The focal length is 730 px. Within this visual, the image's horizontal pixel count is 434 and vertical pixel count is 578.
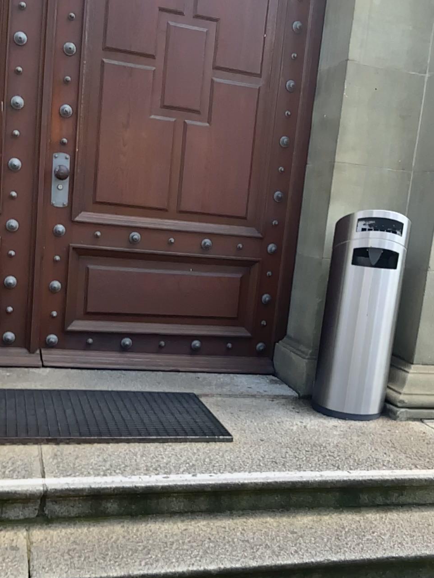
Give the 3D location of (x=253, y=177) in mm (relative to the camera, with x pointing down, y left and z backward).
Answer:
(-641, -211, -4219)

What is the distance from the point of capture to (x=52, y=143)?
12.7ft

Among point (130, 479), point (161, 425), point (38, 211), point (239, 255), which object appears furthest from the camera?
point (239, 255)

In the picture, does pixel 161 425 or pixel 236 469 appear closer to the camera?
pixel 236 469

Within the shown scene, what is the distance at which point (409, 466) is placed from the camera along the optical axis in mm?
3053

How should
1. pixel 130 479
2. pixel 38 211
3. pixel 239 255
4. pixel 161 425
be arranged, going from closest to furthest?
pixel 130 479 → pixel 161 425 → pixel 38 211 → pixel 239 255

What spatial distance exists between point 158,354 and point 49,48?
1699 millimetres

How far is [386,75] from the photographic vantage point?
388cm

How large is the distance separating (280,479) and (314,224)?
1.70 meters

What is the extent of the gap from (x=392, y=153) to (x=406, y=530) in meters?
2.08

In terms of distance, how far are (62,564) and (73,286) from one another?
200 centimetres

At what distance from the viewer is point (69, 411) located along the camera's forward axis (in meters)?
3.18

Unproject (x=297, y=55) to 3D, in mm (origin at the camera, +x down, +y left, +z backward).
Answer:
(-1322, -458, -4173)

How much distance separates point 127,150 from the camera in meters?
4.00

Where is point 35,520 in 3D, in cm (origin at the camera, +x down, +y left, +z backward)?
(79, 61, -246)

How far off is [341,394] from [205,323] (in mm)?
1025

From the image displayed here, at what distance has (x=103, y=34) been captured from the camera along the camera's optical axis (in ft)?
12.8

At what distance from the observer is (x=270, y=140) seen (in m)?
4.20

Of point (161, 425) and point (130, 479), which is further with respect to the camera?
point (161, 425)

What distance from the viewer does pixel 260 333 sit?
4.39m

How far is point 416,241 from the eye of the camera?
3.81 meters

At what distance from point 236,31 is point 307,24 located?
16.2 inches
